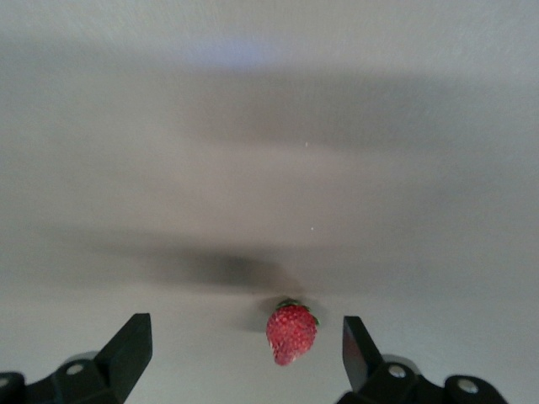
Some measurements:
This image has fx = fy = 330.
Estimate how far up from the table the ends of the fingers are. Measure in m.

0.039 meters

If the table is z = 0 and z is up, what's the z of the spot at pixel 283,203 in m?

0.000 meters

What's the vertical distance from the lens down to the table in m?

0.161 meters

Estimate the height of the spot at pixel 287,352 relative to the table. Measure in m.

0.031 meters

